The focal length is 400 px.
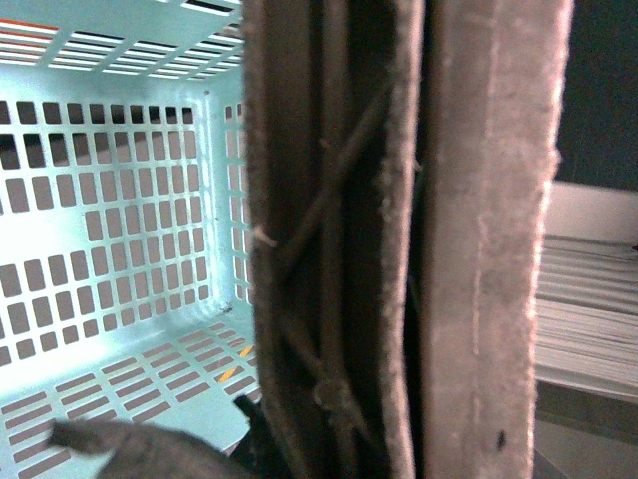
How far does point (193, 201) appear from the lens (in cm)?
34.9

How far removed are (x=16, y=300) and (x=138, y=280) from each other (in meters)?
0.084

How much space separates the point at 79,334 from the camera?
0.305m

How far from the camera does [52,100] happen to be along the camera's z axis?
10.02 inches

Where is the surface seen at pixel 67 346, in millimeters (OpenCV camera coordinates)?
(-191, 77, 300)

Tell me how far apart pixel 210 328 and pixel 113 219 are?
0.414 ft

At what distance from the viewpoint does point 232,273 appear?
14.59 inches

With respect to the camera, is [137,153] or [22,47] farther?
[137,153]

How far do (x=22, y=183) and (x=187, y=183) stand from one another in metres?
0.117

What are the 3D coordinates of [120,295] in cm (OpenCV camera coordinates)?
(-16.2, 4.1, 32.2)

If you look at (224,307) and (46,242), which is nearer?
(46,242)

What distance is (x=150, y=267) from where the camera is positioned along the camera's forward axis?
331 millimetres

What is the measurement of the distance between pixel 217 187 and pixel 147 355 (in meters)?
0.153

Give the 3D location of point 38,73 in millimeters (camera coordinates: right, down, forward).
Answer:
(-172, -105, 242)

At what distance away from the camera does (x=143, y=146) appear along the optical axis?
0.311 meters

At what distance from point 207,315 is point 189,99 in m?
0.192

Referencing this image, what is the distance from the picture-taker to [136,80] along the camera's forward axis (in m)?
0.283

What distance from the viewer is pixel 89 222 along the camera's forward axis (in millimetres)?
294

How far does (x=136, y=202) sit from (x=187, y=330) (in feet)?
0.400

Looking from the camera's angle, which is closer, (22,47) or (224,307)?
(22,47)

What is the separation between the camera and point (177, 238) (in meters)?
0.348
